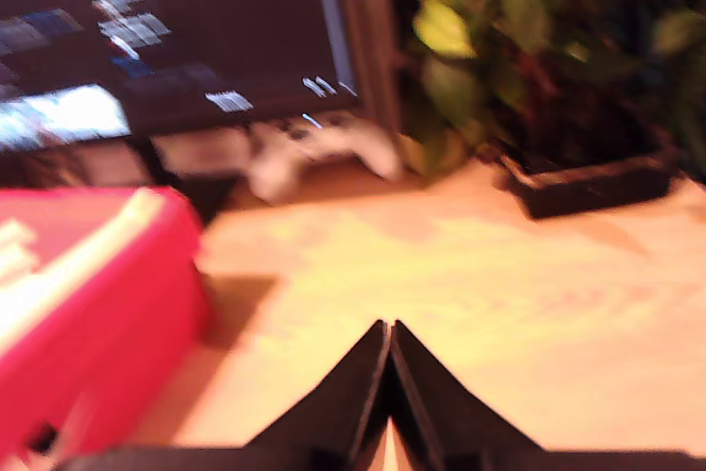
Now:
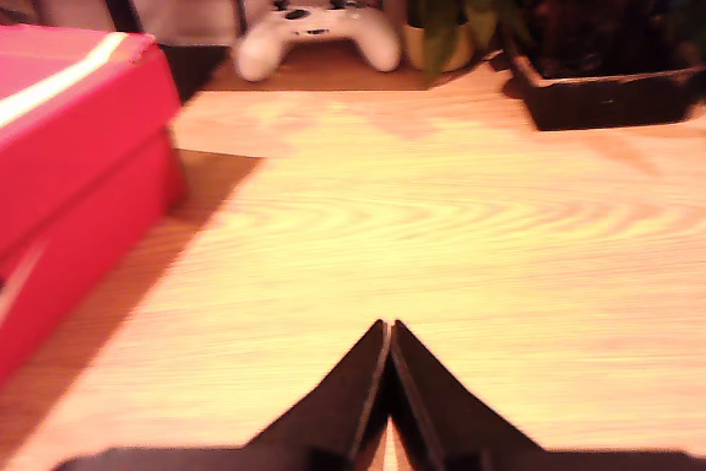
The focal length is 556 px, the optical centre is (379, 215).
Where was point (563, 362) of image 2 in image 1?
hidden
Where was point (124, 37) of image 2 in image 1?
[149, 193]
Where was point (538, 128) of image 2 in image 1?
[530, 217]
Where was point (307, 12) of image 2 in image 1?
[310, 132]
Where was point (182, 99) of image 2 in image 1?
[204, 224]
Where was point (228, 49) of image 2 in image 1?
[243, 171]
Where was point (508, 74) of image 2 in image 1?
[497, 166]
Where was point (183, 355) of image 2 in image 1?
out of view
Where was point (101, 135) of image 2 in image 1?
[138, 283]
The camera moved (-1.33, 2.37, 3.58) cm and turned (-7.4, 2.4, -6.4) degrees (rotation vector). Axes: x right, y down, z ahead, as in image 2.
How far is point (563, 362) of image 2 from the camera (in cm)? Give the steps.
Same point in image 1: hidden, so can't triangulate
Depth by eye: about 26.5 cm
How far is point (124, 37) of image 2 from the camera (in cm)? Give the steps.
Same point in image 1: (149, 193)
Lens distortion: small
With the camera's turn undone = (149, 193) rotated by (7.4, -2.4, 6.4) degrees = (125, 91)
Disparity in y = 91 - 37 = 54 px
Pixels from centre = 91 - 215 = -124 px
Depth = (focal length * move down - pixels from centre * move ahead) / disparity = (556 * 2.37 - (-124) * 3.58) / 54 = (1317.72 - (-443.92)) / 54 = 1761.64 / 54 = 32.6 cm
